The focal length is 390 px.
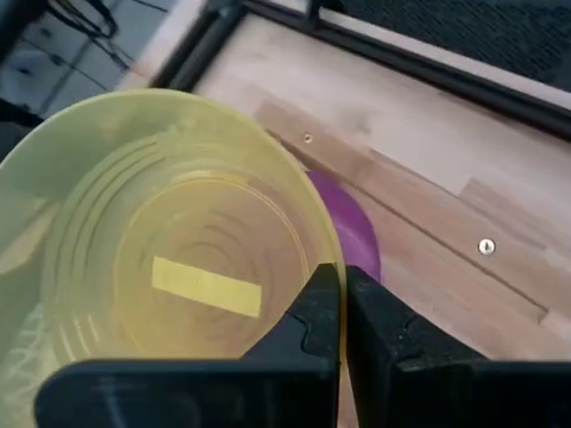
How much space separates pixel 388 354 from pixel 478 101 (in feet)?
1.30

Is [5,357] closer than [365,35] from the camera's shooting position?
Yes

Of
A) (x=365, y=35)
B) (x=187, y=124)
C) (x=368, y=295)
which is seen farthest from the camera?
(x=365, y=35)

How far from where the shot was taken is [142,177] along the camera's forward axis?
0.16m

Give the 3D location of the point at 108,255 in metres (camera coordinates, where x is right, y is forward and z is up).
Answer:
(-0.074, 0.166, -0.017)

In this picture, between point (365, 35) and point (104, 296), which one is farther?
point (365, 35)

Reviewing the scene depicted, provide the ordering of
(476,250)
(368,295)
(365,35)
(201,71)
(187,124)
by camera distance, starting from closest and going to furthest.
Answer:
1. (368,295)
2. (187,124)
3. (476,250)
4. (365,35)
5. (201,71)

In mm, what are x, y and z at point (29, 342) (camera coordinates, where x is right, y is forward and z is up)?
(-100, 155, -50)

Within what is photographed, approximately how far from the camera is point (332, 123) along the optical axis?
0.47m

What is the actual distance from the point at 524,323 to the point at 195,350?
294 millimetres

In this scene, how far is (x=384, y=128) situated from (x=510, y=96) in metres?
0.13

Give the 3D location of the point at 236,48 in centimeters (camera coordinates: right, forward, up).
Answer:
(-7.4, 59.0, 25.2)

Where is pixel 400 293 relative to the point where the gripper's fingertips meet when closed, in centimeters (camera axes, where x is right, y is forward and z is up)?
(9.9, 27.2, -6.0)

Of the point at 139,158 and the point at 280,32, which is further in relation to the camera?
the point at 280,32

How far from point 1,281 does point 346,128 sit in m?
0.38

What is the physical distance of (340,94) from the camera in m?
0.47

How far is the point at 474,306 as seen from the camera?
342mm

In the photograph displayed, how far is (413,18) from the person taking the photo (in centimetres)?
75.8

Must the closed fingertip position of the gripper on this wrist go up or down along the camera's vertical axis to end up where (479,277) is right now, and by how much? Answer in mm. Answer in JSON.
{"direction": "down", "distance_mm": 40}

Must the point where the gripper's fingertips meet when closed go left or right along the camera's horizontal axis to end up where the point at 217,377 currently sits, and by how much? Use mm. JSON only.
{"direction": "left", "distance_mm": 23}

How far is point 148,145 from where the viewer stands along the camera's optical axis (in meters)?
0.15

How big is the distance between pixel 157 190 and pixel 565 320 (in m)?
0.33

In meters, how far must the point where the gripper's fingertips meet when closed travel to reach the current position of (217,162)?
0.07

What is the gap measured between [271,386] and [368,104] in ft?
1.49

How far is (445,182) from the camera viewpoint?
38.4cm

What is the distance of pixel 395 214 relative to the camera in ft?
1.32

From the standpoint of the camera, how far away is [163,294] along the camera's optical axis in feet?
0.53
